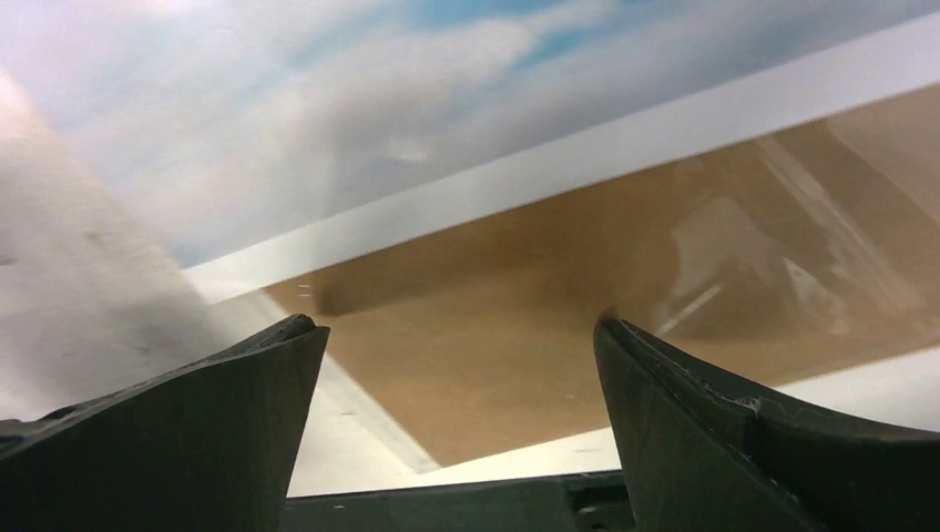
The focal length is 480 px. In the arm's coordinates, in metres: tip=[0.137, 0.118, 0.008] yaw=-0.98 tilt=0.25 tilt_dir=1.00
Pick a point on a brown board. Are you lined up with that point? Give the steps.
Brown board: pixel (532, 344)
Spot straight below the gripper: (457, 321)
Offset right in the image ~ 0.025 m
Offset up in the image ~ -0.008 m
Image right, in the arm's axes = (cos(yaw), sin(yaw)) = (cos(-0.98), sin(-0.98)) = (0.557, -0.830)
Image up, in the arm's axes = (-sin(yaw), cos(yaw)) = (0.830, 0.557)
Move = offset right * image right + offset up * image up = 0.025 * (0.557, -0.830) + (-0.008) * (0.830, 0.557) = (0.007, -0.025) m
New position = tip + move = (0.137, 0.118) + (0.007, -0.025) = (0.144, 0.093) m
Distance to move = sqrt(0.007**2 + (-0.025)**2) = 0.026 m
Lined up (within 0.02 m)? 0.026 >= 0.02, so no
